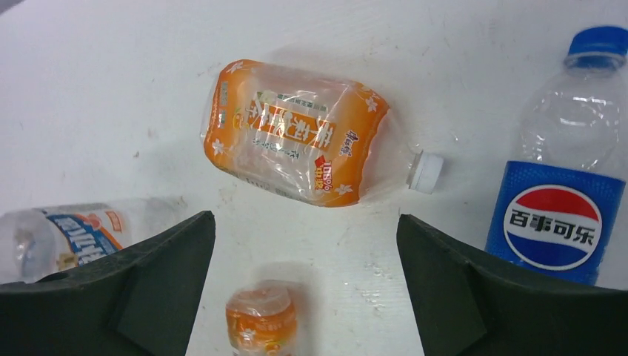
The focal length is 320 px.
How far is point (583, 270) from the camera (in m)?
0.20
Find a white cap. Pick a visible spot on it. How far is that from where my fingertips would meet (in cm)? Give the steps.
Where the fingertips would meet: pixel (305, 217), depth ≈ 14.9 cm
White cap: pixel (426, 173), depth ≈ 24.5 cm
Forward = object depth − fingertip depth = 24.5 − 14.9 = 9.6 cm
Right of the fingertips ≈ 9.1 cm
Down from the fingertips ≈ -2.1 cm
Straight-line distance = √(forward² + right² + down²) = √(9.6² + 9.1² + (-2.1)²) = 13.4 cm
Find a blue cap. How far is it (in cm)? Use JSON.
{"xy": [603, 38], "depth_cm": 20.8}
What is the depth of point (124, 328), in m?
0.08
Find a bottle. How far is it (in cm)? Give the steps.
Pixel: (299, 135)
Opposite edges: (205, 113), (441, 167)
Size in pixels = √((441 − 205)² + (167 − 113)²) = 242 px
Real size ≈ 20.1 cm
Depth = focal length × real size / size in pixels = 320 × 20.1 / 242 = 26.6 cm
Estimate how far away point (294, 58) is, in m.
0.32
